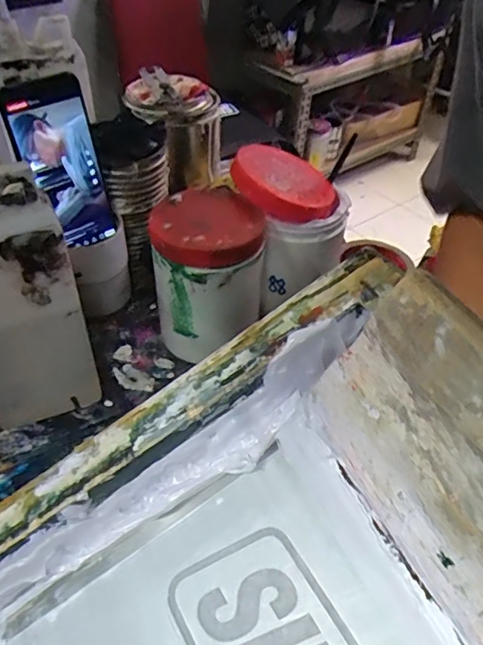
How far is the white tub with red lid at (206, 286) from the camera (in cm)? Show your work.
Opposite edges: (196, 189), (196, 363)
Actual size ≈ 16.6 cm
Size in the image = 363 − 189 = 174 px
Focal length ≈ 520 px
Distance from the camera = focal length × actual size / size in the image = 520 × 16.6 / 174 = 49.6 cm
